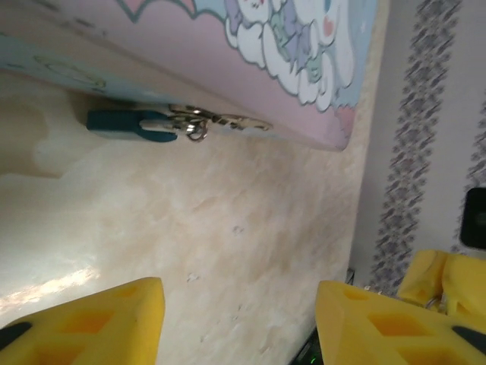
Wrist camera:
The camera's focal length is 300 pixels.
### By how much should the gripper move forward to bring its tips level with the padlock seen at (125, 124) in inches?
Only counting the approach direction, the padlock seen at (125, 124) is forward of the fingertip plane by 1.4 in.

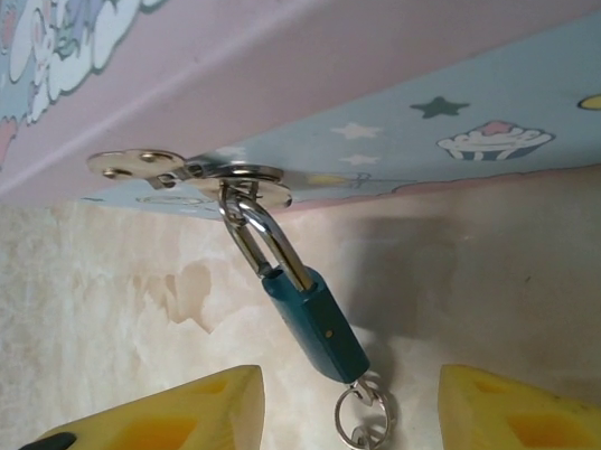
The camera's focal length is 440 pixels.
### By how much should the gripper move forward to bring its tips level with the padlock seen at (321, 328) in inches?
Only counting the approach direction, the padlock seen at (321, 328) is forward of the fingertip plane by 0.3 in.

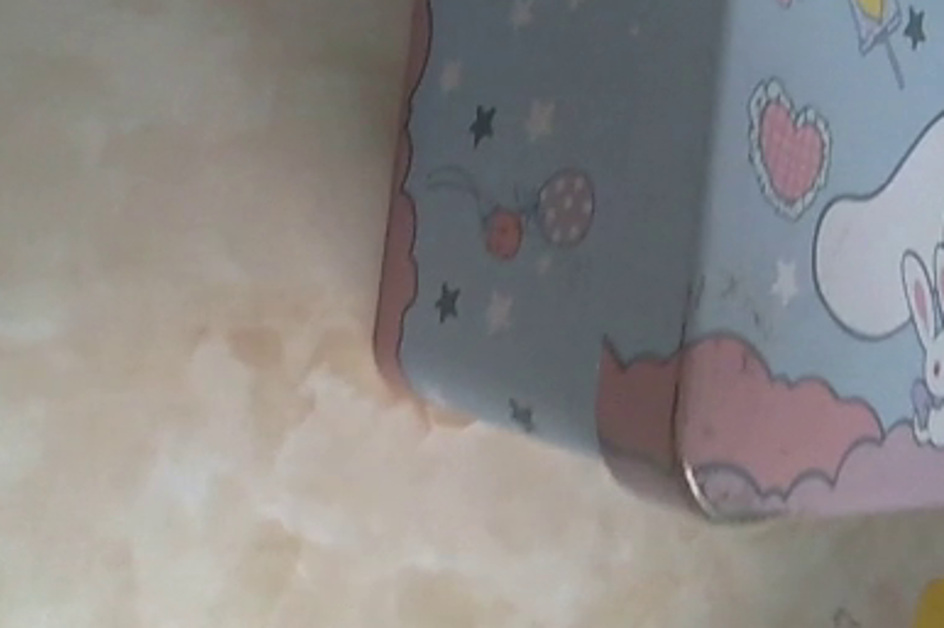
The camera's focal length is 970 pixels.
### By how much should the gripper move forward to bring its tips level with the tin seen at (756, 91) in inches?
Only counting the approach direction, the tin seen at (756, 91) is forward of the fingertip plane by 2.0 in.

